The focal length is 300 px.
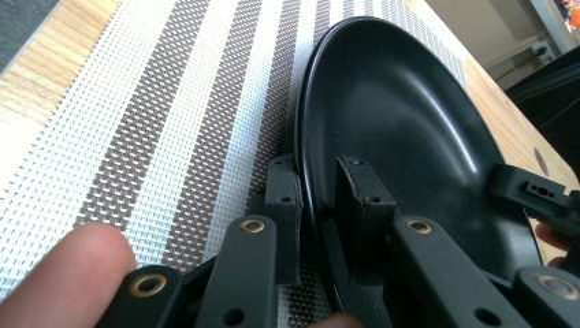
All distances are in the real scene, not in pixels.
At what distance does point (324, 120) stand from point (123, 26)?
0.085 m

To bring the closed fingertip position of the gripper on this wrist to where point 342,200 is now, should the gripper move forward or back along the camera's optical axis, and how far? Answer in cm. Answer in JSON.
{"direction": "back", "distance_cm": 2.4}

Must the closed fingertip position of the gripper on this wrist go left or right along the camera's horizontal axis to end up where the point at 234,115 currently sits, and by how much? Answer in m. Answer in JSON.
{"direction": "left", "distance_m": 0.031}

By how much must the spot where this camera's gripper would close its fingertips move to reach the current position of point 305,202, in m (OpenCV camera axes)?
(-0.005, 0.003, -0.030)

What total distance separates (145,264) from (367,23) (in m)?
0.146

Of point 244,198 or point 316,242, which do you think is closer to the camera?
point 316,242

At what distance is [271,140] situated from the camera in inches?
4.75

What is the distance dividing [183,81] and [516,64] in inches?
90.16

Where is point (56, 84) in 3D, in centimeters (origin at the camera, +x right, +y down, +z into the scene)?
(-6.3, -2.2, 8.0)

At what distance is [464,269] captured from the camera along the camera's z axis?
0.180 feet

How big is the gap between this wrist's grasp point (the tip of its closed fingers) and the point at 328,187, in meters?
0.006

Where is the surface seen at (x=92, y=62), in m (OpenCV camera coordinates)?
(-0.059, -0.030, 0.087)

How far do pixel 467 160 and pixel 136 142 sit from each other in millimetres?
222

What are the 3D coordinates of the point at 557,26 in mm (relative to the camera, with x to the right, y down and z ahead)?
(1401, -723, 1550)

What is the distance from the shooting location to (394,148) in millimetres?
180

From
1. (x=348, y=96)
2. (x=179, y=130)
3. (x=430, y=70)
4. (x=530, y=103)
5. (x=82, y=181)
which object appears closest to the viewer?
(x=82, y=181)

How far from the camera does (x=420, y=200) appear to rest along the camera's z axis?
0.180m

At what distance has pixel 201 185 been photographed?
0.096 m

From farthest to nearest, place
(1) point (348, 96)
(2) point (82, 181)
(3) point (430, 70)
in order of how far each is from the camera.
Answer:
(3) point (430, 70)
(1) point (348, 96)
(2) point (82, 181)

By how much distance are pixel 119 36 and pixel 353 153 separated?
109 millimetres

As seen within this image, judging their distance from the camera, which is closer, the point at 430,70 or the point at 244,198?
the point at 244,198

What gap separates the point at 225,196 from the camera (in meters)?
0.099

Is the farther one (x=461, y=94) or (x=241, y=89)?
(x=461, y=94)

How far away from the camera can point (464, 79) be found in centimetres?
32.6

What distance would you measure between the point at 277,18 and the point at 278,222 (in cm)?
11.5

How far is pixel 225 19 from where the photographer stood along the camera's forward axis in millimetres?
126

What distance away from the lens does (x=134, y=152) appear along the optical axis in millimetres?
86
